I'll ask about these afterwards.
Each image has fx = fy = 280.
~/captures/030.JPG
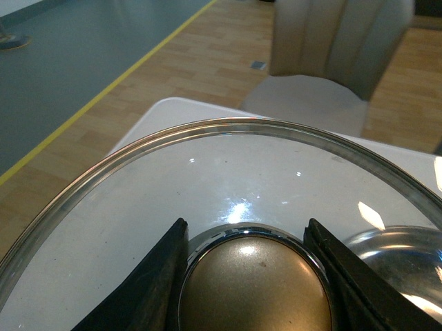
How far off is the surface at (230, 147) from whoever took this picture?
around 18.6 cm
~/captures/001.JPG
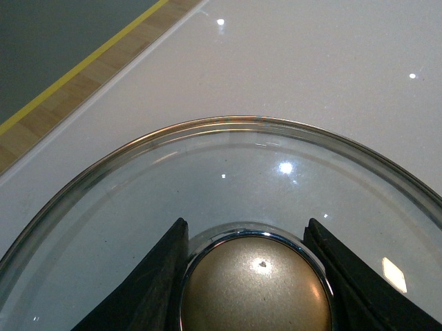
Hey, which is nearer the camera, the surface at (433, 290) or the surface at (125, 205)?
the surface at (433, 290)
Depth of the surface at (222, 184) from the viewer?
around 17.9 cm
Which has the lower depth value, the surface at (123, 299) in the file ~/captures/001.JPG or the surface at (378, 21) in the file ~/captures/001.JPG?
the surface at (123, 299) in the file ~/captures/001.JPG
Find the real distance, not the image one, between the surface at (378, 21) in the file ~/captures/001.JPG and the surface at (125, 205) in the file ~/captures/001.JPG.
around 27.8 cm
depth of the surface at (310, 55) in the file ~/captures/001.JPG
around 23.9 cm
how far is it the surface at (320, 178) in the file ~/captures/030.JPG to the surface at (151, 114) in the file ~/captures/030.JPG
around 51.4 cm
